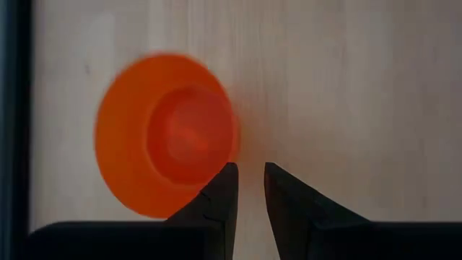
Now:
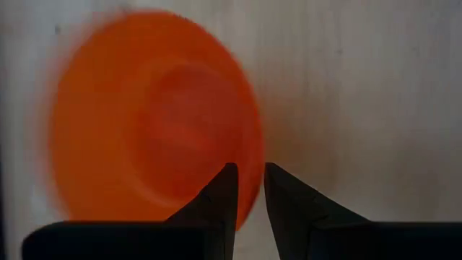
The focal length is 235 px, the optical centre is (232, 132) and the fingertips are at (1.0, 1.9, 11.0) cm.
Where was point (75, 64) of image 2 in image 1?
[109, 95]
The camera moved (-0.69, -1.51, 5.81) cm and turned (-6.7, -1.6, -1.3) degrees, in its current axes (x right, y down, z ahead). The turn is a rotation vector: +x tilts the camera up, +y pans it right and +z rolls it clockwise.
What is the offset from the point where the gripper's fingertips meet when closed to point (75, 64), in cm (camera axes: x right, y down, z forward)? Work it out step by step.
In image 1: (109, 95)
Lens distortion: small
Corrected for the turn = (109, 95) rotated by (6.7, 1.6, 1.3) degrees = (115, 64)
Parallax in x = 115 - 75 = 40 px
Pixels from centre = 115 - 232 = -117 px
Depth = (focal length * move right - pixels from centre * move ahead) / parallax = (235 * (-0.69) - (-117) * 5.81) / 40 = (-162.15 - (-679.77)) / 40 = 517.62 / 40 = 12.9 cm
Right of the camera: about -8.8 cm
Down from the camera: about -3.8 cm
From the fingertips = (right, down, depth) - fingertips = (-8.8, -3.8, 12.9) - (1.0, 1.9, 11.0) = (-9.8, -5.7, 1.9) cm
Is that point where the fingertips would close? no
